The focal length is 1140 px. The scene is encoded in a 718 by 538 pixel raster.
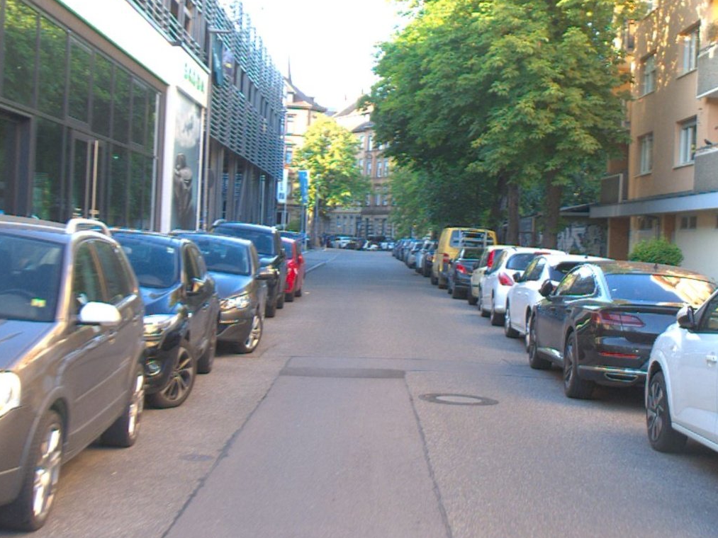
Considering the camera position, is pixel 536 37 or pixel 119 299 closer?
pixel 119 299

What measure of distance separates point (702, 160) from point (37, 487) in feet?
93.7

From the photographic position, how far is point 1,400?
18.0ft

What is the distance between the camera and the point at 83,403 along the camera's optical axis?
6338mm

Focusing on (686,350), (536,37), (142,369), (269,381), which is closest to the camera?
(142,369)

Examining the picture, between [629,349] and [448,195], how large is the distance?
172 feet

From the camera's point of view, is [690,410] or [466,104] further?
[466,104]

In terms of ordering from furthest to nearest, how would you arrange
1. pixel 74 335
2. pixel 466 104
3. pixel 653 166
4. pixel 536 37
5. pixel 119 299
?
1. pixel 653 166
2. pixel 466 104
3. pixel 536 37
4. pixel 119 299
5. pixel 74 335

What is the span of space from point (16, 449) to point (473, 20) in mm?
30320

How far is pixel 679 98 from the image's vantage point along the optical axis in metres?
36.9

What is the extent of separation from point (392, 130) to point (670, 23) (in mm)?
16006

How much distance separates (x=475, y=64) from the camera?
3377 centimetres

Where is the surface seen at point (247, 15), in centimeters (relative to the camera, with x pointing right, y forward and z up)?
(-450, 4558, 976)

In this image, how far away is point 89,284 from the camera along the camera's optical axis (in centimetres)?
688

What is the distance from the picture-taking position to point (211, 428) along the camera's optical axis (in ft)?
30.6

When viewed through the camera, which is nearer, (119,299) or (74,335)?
(74,335)

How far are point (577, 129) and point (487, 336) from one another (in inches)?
548

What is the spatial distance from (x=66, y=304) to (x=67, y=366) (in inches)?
19.8

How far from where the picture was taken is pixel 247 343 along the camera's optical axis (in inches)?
605

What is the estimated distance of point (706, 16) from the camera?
113 feet

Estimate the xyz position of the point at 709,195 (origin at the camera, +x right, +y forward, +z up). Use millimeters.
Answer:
(9399, 31070, 1896)

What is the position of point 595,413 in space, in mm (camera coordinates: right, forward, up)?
(2260, 11099, -1307)

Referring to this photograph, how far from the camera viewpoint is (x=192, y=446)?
8682mm
